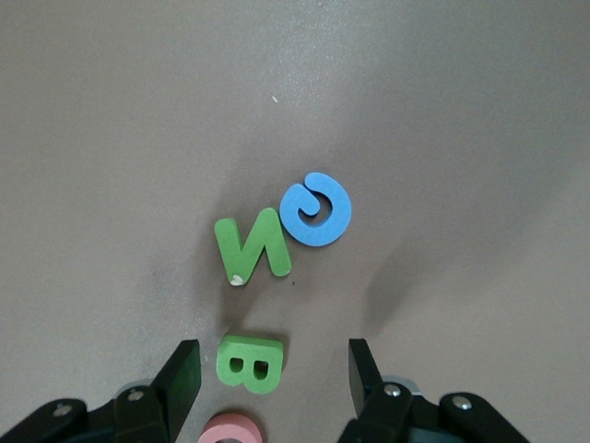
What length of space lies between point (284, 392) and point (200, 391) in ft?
0.14

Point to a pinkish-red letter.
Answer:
[230, 430]

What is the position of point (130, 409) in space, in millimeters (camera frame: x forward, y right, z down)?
(104, -49, 55)

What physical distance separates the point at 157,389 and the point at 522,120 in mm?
186

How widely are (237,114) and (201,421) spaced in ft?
0.51

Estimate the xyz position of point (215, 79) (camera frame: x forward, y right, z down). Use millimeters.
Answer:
(160, -37, -65)

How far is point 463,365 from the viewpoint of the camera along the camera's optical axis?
0.18 m

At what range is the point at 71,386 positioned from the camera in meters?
0.18

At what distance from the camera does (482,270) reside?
0.17 metres

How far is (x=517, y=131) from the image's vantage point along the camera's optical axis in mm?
162

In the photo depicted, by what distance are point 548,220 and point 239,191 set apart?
147 mm

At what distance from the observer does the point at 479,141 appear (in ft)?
0.53

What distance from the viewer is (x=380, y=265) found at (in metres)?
0.17

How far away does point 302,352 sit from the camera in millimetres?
177

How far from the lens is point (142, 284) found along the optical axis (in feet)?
0.57
